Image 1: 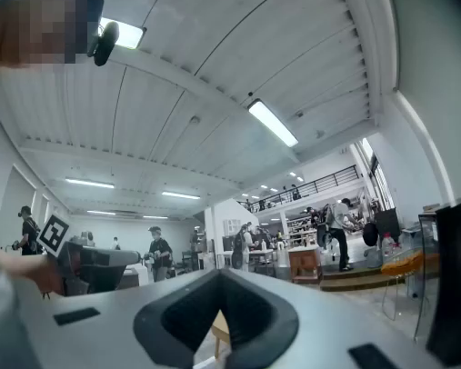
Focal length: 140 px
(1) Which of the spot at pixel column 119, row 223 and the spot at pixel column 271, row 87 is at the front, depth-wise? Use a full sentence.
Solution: Depth-wise, of the spot at pixel column 119, row 223 and the spot at pixel column 271, row 87, the nearer is the spot at pixel column 271, row 87.
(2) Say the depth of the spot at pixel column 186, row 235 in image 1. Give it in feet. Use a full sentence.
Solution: The spot at pixel column 186, row 235 in image 1 has a depth from the camera of 17.5 ft.
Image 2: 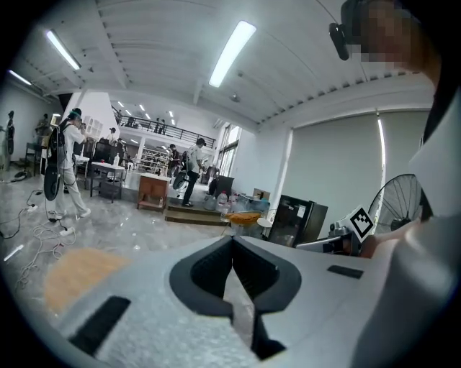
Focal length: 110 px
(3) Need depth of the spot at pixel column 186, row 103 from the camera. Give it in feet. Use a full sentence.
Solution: From the viewpoint of this photo, the spot at pixel column 186, row 103 is 7.2 ft away.
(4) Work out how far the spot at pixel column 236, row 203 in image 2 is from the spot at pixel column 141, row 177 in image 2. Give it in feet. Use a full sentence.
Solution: Between the spot at pixel column 236, row 203 in image 2 and the spot at pixel column 141, row 177 in image 2, the distance is 7.0 ft.
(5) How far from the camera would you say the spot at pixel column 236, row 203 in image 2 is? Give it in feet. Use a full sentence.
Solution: From the lens, the spot at pixel column 236, row 203 in image 2 is about 7.9 ft away.
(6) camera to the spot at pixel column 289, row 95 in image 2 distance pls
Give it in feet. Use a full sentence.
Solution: The camera is separated from the spot at pixel column 289, row 95 in image 2 by 5.3 ft.
